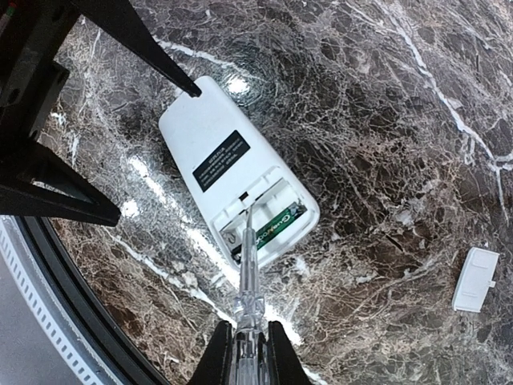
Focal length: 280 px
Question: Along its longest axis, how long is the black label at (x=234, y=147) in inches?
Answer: 1.4 inches

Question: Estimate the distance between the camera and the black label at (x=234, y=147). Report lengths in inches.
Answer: 5.9 inches

